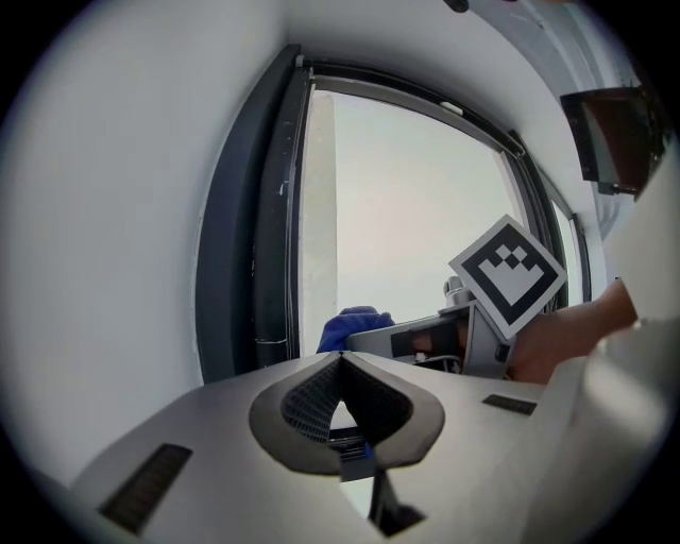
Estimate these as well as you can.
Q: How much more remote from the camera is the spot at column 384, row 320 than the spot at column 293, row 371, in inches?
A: 3.1
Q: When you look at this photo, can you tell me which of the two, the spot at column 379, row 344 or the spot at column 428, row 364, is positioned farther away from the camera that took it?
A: spot at column 379, row 344
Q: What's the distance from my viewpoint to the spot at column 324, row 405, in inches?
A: 3.2
